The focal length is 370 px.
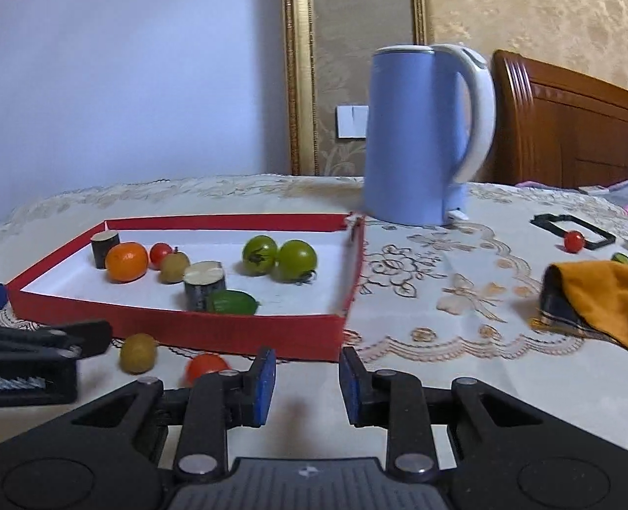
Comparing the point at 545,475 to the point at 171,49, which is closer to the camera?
the point at 545,475

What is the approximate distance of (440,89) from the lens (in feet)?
1.30

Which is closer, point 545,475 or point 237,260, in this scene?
point 545,475

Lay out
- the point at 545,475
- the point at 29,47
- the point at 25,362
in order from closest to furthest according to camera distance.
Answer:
the point at 545,475 < the point at 25,362 < the point at 29,47

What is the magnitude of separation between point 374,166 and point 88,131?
38.15 inches

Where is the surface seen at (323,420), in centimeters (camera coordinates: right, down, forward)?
(0.5, 8.7, 18.1)

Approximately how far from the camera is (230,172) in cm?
106.1

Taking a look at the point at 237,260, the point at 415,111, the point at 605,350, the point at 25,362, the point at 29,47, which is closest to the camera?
the point at 25,362

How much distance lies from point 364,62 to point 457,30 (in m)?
0.34

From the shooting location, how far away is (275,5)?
2.889 ft

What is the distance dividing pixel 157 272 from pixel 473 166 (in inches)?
14.53

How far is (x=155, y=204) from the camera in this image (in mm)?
593

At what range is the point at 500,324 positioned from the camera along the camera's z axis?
250 millimetres

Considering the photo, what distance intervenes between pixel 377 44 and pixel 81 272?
89.5 cm

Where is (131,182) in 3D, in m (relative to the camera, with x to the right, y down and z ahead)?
(-0.568, -0.231, 1.037)

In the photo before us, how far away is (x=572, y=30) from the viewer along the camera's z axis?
2.914 feet

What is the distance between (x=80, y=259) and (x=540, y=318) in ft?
1.53

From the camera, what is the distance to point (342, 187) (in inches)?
25.09

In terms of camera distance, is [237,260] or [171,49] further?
[171,49]

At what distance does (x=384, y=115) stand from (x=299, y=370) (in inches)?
13.42

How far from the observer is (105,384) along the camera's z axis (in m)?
0.20

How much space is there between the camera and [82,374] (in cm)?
20.9

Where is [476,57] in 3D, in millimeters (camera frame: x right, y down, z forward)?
(182, -222, 342)
